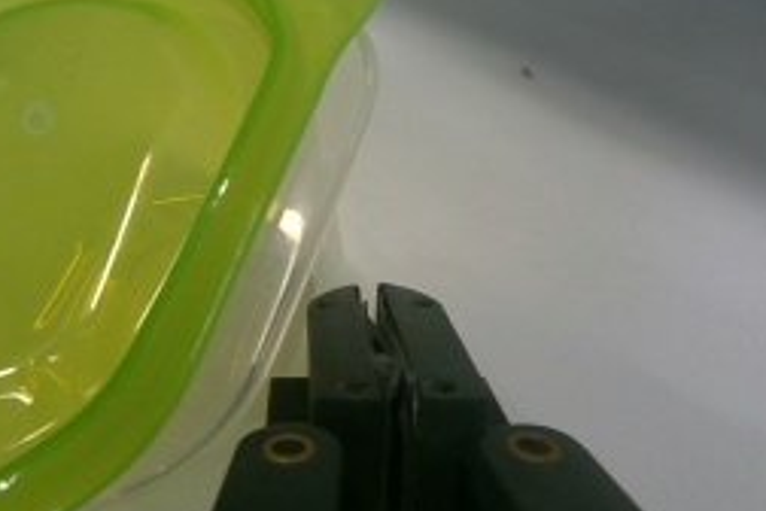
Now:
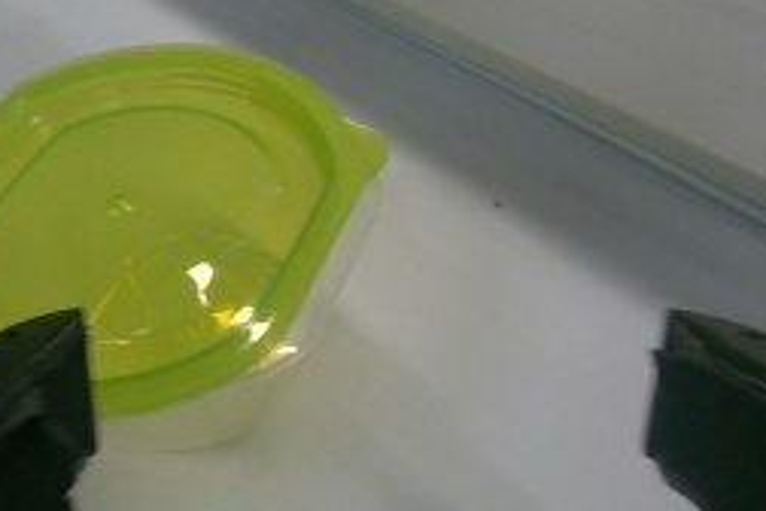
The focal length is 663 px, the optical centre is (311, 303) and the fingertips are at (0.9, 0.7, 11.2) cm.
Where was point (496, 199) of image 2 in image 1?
[525, 67]
